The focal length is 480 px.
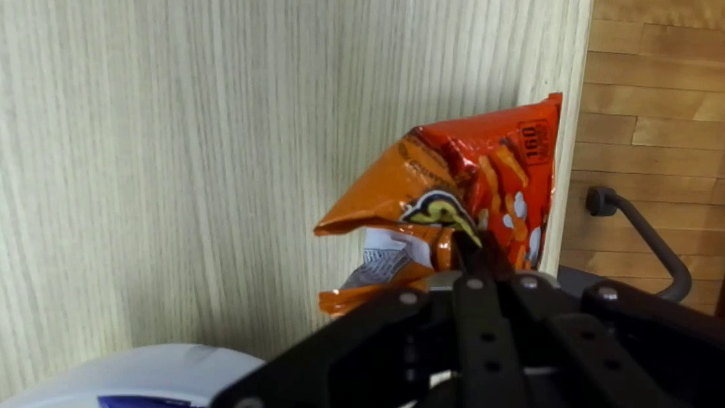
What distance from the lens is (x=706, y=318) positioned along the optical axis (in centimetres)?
10.6

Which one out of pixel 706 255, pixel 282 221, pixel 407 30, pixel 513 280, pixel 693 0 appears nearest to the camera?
pixel 513 280

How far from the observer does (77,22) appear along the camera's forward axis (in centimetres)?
21.7

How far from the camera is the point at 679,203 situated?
988mm

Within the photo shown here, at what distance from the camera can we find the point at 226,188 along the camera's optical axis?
0.237 metres

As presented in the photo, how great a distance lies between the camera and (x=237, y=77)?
0.732 feet

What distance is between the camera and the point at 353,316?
113mm

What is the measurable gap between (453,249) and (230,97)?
13.0cm

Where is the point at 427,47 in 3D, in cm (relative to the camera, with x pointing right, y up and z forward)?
(3.0, 7.2, 22.2)

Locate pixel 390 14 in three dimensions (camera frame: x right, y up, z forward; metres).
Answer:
(0.013, 0.085, 0.218)

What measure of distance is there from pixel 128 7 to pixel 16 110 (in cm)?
7.0

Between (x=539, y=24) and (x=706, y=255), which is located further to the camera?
(x=706, y=255)

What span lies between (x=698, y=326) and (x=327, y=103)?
0.561 feet

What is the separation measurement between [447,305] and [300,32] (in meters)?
0.148

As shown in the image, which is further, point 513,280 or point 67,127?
point 67,127

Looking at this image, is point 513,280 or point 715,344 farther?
point 513,280

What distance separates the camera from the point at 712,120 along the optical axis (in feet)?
3.088

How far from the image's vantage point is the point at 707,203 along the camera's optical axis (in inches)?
38.92

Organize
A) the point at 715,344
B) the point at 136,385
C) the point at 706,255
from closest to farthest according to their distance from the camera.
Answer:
the point at 715,344, the point at 136,385, the point at 706,255

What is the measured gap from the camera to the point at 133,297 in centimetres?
25.1

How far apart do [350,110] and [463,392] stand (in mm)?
167

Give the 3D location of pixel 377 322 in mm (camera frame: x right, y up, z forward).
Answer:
(3, -27, 109)

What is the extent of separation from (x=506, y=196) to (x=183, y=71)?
153mm
